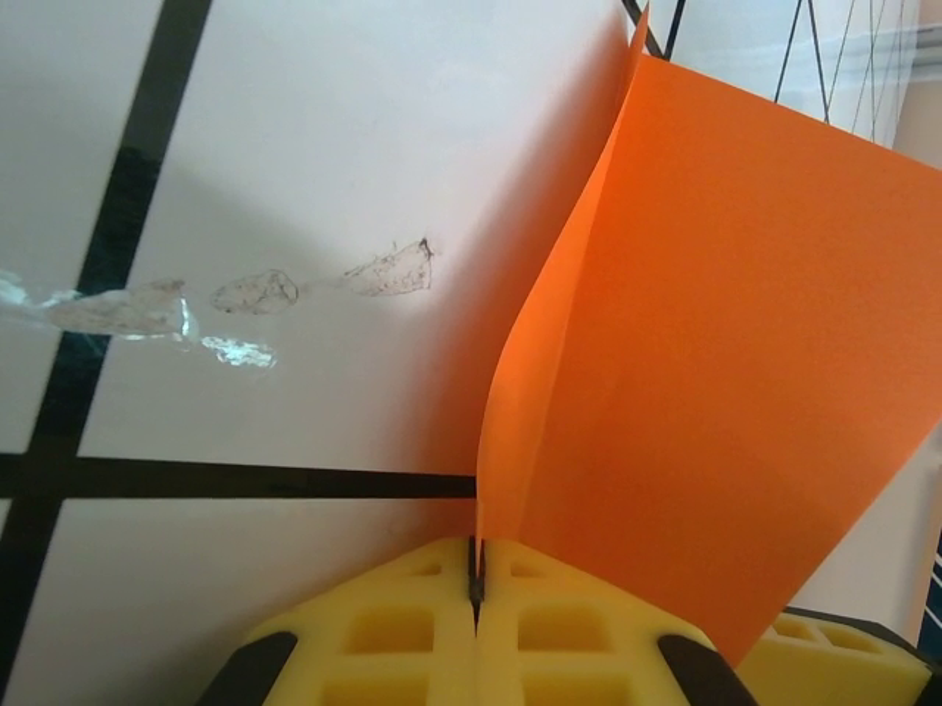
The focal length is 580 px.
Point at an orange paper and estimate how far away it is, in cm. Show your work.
Location: (717, 378)
Endpoints: (538, 284), (910, 451)
Size in the image = √((910 - 538)² + (451 - 284)²) = 408 px
True size ≈ 6.7 cm
Distance = focal length × true size / size in the image = 580 × 6.7 / 408 = 9.5 cm
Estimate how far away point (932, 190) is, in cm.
9.4
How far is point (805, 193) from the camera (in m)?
0.10
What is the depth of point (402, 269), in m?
0.08
